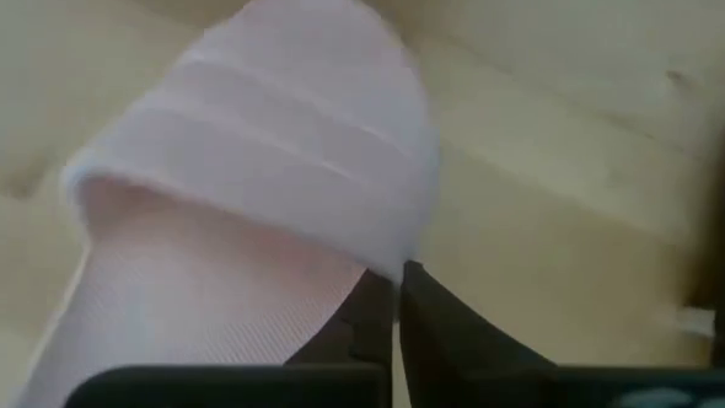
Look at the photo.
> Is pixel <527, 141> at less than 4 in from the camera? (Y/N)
N
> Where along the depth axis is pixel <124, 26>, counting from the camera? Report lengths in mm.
approximately 183 mm
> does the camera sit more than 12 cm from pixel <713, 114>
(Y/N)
Y
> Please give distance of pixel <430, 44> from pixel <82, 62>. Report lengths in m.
approximately 0.162 m
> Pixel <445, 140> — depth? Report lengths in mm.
approximately 197 mm
